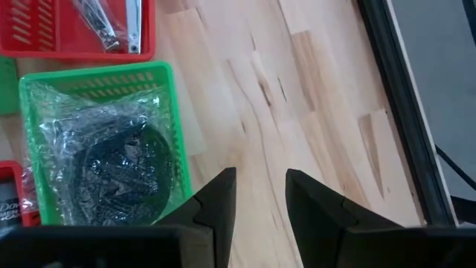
Prompt: To shove the red basket near (45, 32) toward the middle of the image, which side of it do you press on, right or left?
Response: left

Prompt: Which way should the camera pan to bring the green basket near (103, 84) to the middle of the frame: right or left?
Response: left

